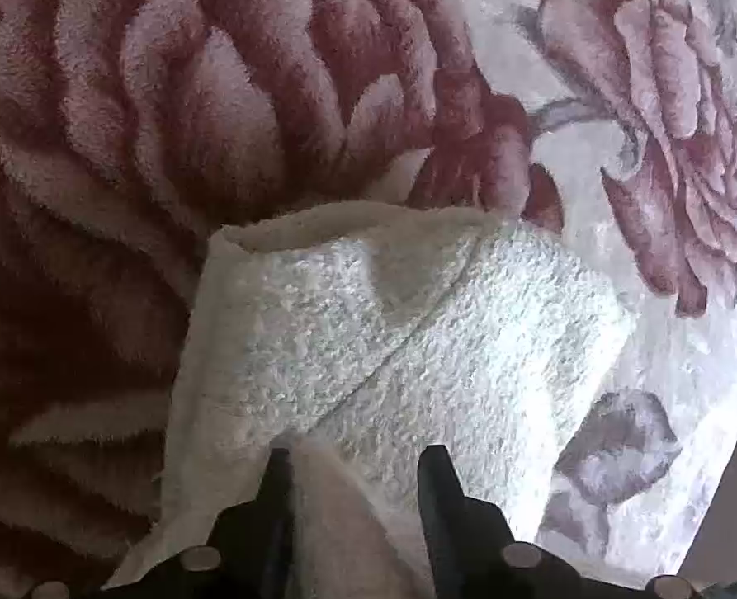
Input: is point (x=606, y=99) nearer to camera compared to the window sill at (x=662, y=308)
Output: I don't see a window sill.
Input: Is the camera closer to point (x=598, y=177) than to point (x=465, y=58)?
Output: No
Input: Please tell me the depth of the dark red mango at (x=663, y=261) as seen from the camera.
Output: I can't spot any dark red mango.
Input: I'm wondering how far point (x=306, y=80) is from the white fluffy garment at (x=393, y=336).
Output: About 129 mm.
